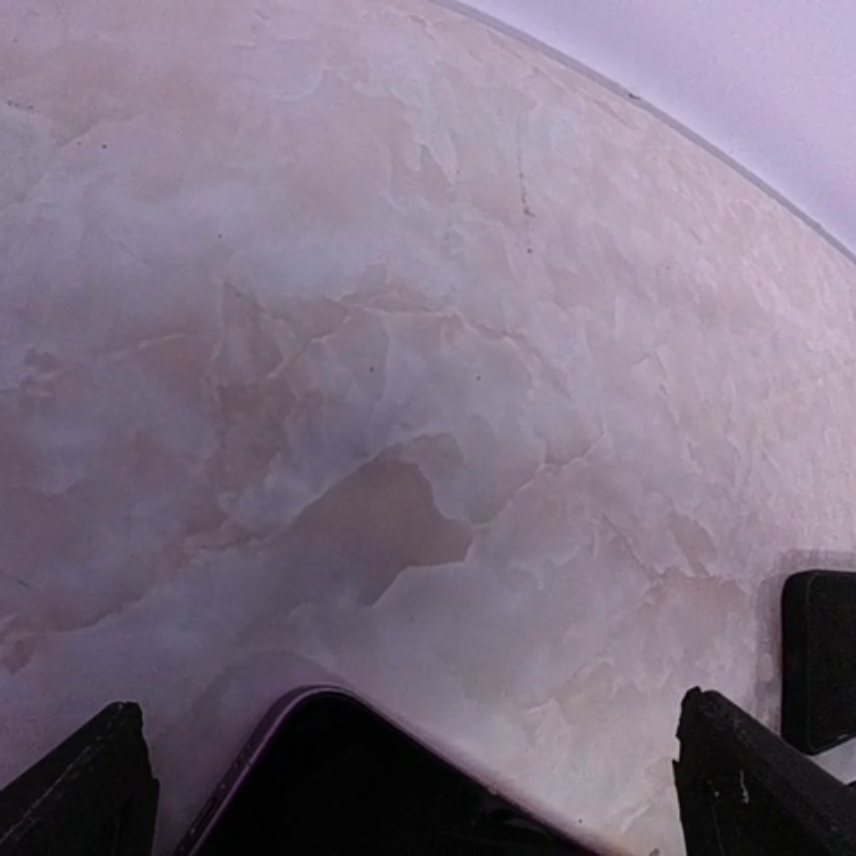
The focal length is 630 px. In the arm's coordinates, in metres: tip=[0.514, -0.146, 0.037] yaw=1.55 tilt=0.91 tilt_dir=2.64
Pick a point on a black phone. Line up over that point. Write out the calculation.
Black phone: at (329, 776)
Spot straight below the gripper: (344, 722)
Offset right in the image ~ -0.004 m
Offset up in the image ~ -0.011 m
Image right, in the arm's axes = (cos(yaw), sin(yaw)) = (cos(1.55), sin(1.55)) = (0.021, 1.000)
Image up, in the arm's axes = (-sin(yaw), cos(yaw)) = (-1.000, 0.021)
Move = offset right * image right + offset up * image up = -0.004 * (0.021, 1.000) + (-0.011) * (-1.000, 0.021) = (0.011, -0.004) m
Goal = tip + move = (0.514, -0.146) + (0.011, -0.004) = (0.525, -0.150) m
Length of the move = sqrt(0.011**2 + (-0.004)**2) = 0.012 m
Lined up to begin with (within 0.02 m)? 0.012 < 0.02, so yes
